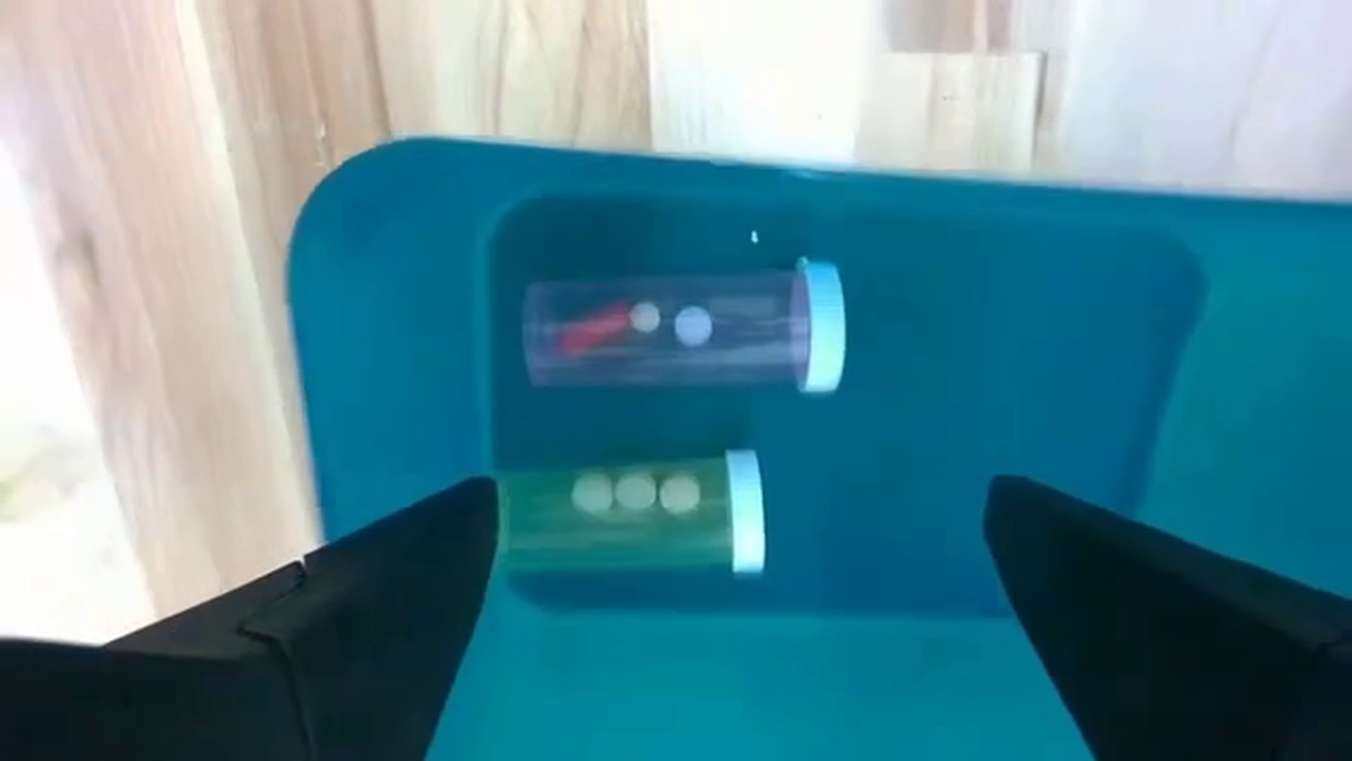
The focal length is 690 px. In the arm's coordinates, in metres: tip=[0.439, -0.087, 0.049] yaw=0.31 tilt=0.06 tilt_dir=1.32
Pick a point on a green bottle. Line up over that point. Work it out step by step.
Green bottle: pixel (655, 514)
Spot straight below the gripper: (715, 392)
Offset right in the image ≈ -0.014 m
Offset up in the image ≈ -0.023 m
Image right, in the arm's axes = (cos(yaw), sin(yaw)) = (cos(0.31), sin(0.31)) = (0.952, 0.305)
Image up, in the arm's axes = (-sin(yaw), cos(yaw)) = (-0.305, 0.952)
Move = offset right · image right + offset up · image up = -0.014 · (0.952, 0.305) + (-0.023) · (-0.305, 0.952) = (-0.006, -0.026) m
Goal = tip + move = (0.439, -0.087) + (-0.006, -0.026) = (0.433, -0.113) m
Distance to move = √((-0.006)² + (-0.026)²) = 0.027 m
Lined up before the move (within 0.02 m)? 0.027 ≥ 0.02, so no
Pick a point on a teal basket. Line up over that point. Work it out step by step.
Teal basket: pixel (1063, 307)
Spot straight below the gripper: (715, 392)
Offset right in the image ≈ 0.081 m
Offset up in the image ≈ 0.019 m
Image right, in the arm's axes = (cos(yaw), sin(yaw)) = (cos(0.31), sin(0.31)) = (0.952, 0.305)
Image up, in the arm's axes = (-sin(yaw), cos(yaw)) = (-0.305, 0.952)
Move = offset right · image right + offset up · image up = 0.081 · (0.952, 0.305) + 0.019 · (-0.305, 0.952) = (0.071, 0.043) m
Goal = tip + move = (0.439, -0.087) + (0.071, 0.043) = (0.510, -0.044) m
Distance to move = √(0.071² + 0.043²) = 0.083 m
Lined up before the move (within 0.02 m)? 0.083 ≥ 0.02, so no
